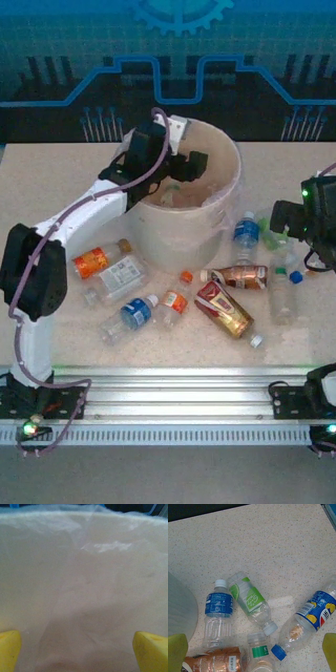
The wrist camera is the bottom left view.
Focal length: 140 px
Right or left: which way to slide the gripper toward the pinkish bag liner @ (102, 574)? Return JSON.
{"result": "right"}

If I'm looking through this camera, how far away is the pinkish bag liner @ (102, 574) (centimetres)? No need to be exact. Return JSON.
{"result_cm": 9}

